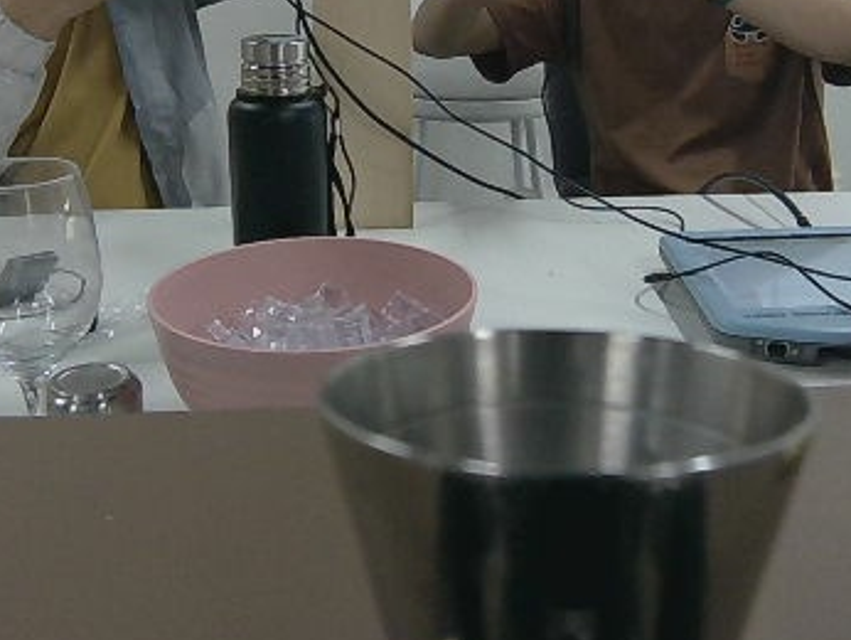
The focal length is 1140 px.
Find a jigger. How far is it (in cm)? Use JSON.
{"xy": [564, 498], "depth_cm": 18.4}
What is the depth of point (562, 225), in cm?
115.3
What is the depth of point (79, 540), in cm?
41.6
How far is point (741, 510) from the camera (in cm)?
19.8
